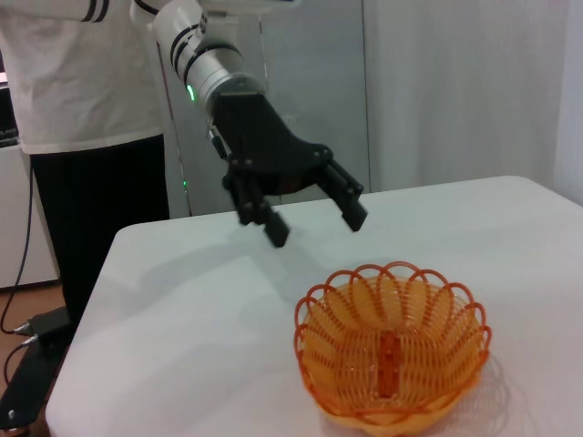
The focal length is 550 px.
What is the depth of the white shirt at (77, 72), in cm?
100.3
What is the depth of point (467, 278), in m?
0.570
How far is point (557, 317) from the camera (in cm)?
49.4
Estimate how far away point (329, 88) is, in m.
1.844
